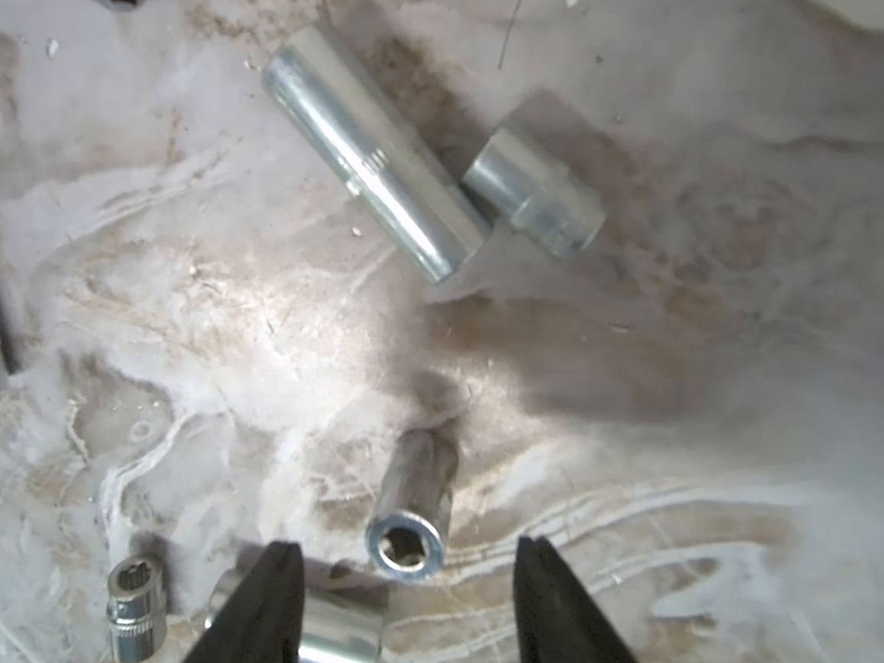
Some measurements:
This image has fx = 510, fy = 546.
Sideways and up-down adjustment to point the claw at the short socket at (134, 584)? Roughly is fine.
=> left by 8 centimetres, then down by 6 centimetres
Determine if the end effector, advanced 5 centimetres along its pointing direction, would still be short of the short socket at (134, 584). Answer yes or no.
=> no
